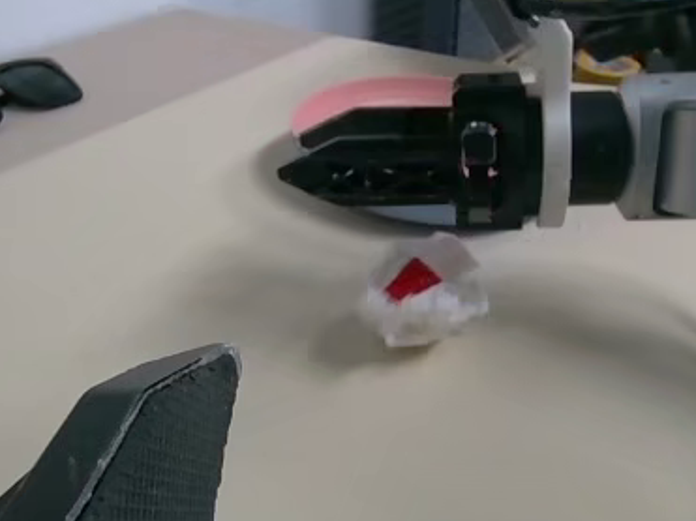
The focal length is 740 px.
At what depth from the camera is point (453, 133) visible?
0.294m

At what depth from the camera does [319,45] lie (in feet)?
2.650

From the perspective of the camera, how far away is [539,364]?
328mm

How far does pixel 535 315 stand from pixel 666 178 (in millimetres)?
100

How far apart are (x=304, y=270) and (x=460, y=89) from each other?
0.455 feet

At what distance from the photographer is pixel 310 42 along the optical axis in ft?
2.683

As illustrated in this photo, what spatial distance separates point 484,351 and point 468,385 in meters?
0.026

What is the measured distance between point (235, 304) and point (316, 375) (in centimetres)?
6.7

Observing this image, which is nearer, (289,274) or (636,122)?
(636,122)

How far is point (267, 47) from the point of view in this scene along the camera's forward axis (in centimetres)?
79.3

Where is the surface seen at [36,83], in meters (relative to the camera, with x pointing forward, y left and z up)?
(0.606, 0.238, 0.136)

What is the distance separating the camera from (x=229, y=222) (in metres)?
0.439

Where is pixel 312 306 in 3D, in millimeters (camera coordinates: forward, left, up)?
(364, 17, -23)

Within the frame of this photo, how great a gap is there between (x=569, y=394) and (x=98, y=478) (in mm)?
274

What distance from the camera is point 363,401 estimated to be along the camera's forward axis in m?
0.304

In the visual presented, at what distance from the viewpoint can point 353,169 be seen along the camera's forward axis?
1.003ft

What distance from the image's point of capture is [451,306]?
33.0cm

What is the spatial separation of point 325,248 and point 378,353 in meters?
0.097

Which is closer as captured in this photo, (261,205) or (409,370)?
(409,370)

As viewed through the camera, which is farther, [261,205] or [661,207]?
[261,205]

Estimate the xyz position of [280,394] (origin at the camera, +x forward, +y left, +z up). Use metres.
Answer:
(0.308, 0.027, -0.056)
